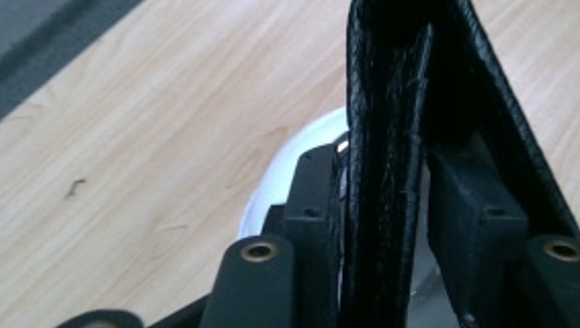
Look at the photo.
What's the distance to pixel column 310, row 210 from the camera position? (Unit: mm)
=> 82 mm
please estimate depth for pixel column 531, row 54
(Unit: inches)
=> 12.2 in
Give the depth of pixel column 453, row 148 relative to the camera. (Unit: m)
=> 0.103 m
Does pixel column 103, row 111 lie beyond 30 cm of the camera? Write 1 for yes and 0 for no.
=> 1
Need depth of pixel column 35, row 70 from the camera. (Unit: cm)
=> 117.5 cm
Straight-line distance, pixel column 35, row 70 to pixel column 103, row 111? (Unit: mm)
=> 956 mm
